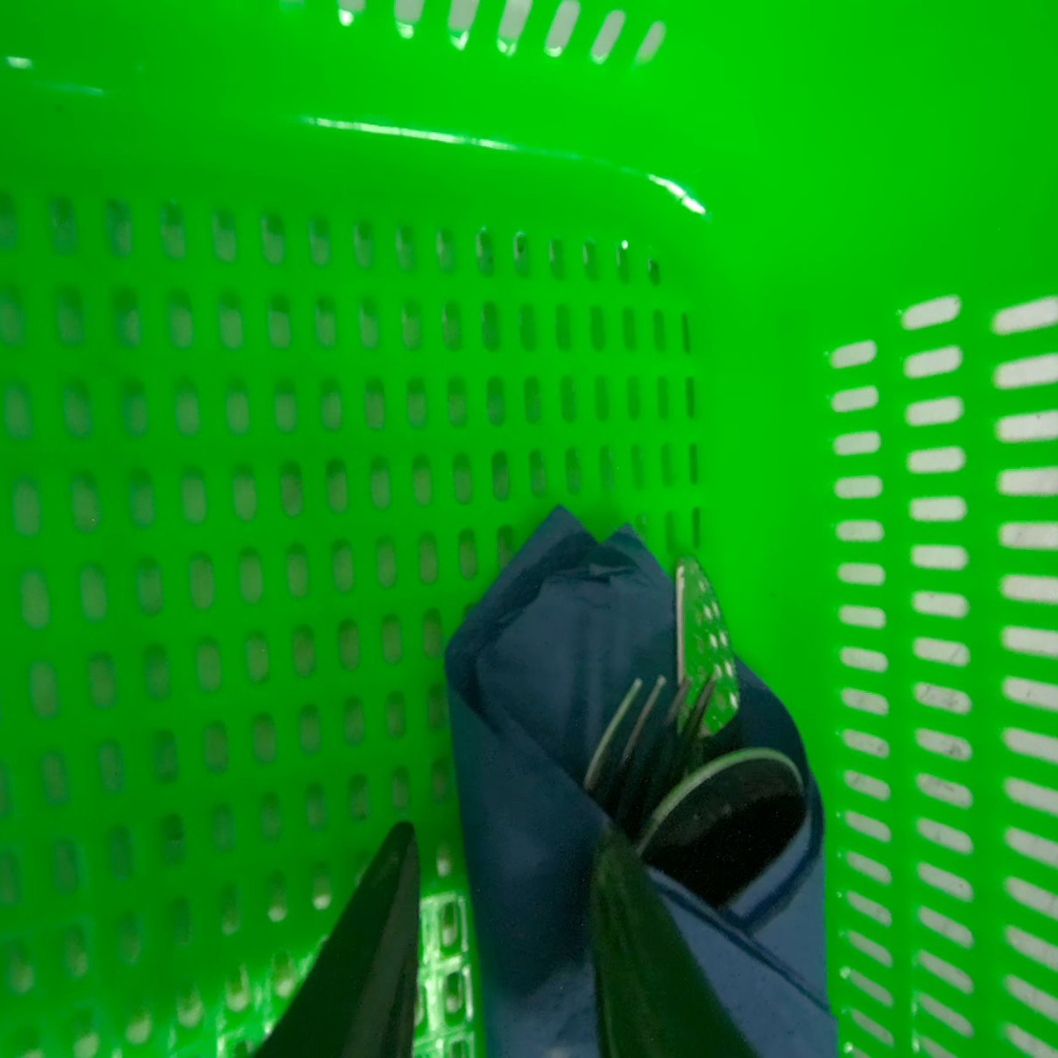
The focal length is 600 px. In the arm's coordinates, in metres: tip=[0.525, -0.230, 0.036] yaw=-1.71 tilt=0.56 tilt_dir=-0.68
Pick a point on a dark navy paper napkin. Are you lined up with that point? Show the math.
Dark navy paper napkin: at (532, 733)
Where the gripper would land: (505, 866)
Offset right in the picture ≈ 0.006 m
Offset up in the picture ≈ 0.017 m
Picture right, in the arm's axes = (cos(yaw), sin(yaw)) = (cos(-1.71), sin(-1.71)) = (-0.139, -0.990)
Picture up, in the arm's axes = (-sin(yaw), cos(yaw)) = (0.990, -0.139)
Move = offset right × picture right + offset up × picture up = 0.006 × (-0.139, -0.990) + 0.017 × (0.990, -0.139) = (0.016, -0.008) m
Goal = tip + move = (0.525, -0.230) + (0.016, -0.008) = (0.541, -0.238) m
Length of the move = √(0.016² + (-0.008)²) = 0.018 m
Lined up (within 0.02 m)? 0.018 < 0.02, so yes
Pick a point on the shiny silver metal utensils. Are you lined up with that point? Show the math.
Shiny silver metal utensils: at (734, 805)
Where the gripper would land: (505, 866)
Offset right in the picture ≈ 0.037 m
Offset up in the picture ≈ 0.006 m
Picture right, in the arm's axes = (cos(yaw), sin(yaw)) = (cos(-1.71), sin(-1.71)) = (-0.139, -0.990)
Picture up, in the arm's axes = (-sin(yaw), cos(yaw)) = (0.990, -0.139)
Move = offset right × picture right + offset up × picture up = 0.037 × (-0.139, -0.990) + 0.006 × (0.990, -0.139) = (0.001, -0.037) m
Goal = tip + move = (0.525, -0.230) + (0.001, -0.037) = (0.526, -0.267) m
Length of the move = √(0.001² + (-0.037)²) = 0.037 m
Lined up (within 0.02 m)? 0.037 ≥ 0.02, so no
